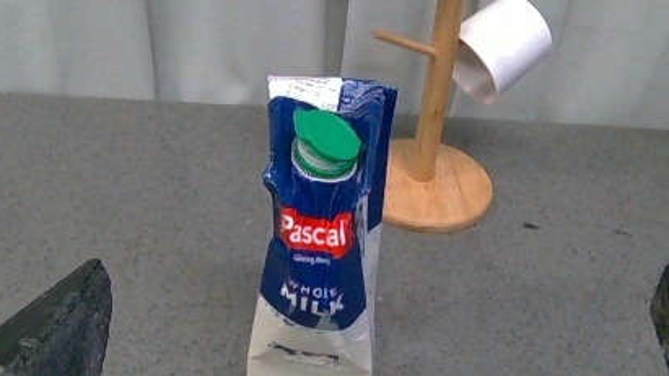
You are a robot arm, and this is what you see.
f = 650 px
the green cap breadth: 1.2 inches
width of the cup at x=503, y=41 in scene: 2.4 inches
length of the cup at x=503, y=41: 3.5 inches
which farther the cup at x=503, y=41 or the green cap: The cup
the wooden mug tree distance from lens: 23.0 inches
